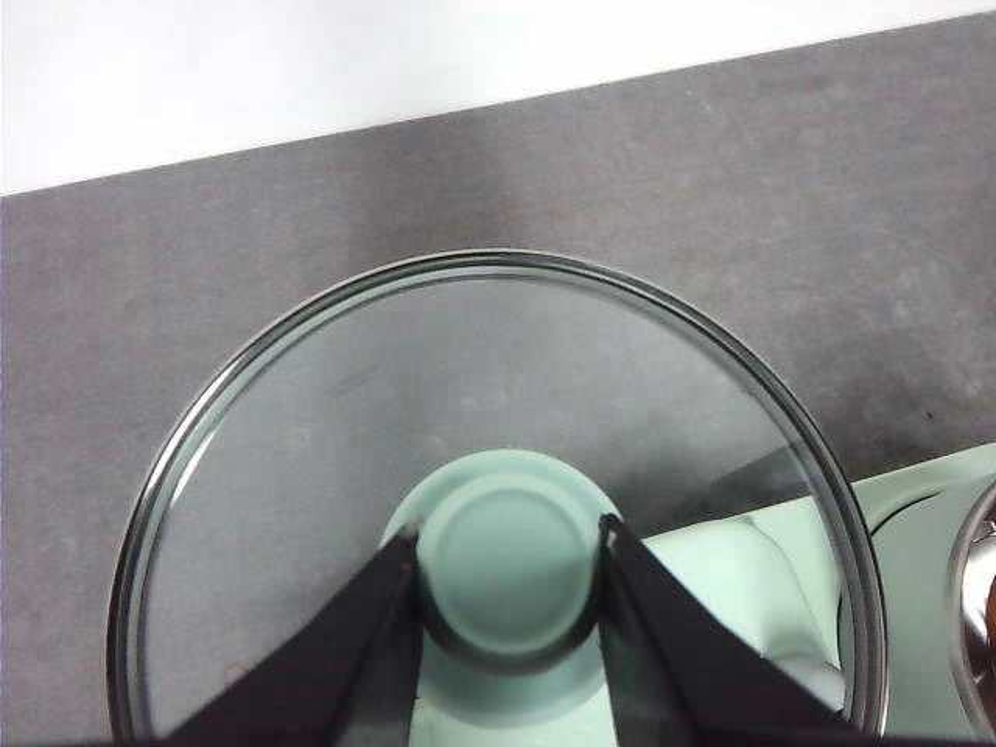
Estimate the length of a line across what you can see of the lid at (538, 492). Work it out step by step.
Real size ≈ 15.8 cm
Opposite edges: (139, 502), (847, 486)
Size in pixels = √((847 − 139)² + (502 − 486)²) = 708 px
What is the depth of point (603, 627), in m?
0.109
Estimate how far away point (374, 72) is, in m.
0.439
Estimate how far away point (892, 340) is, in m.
0.441
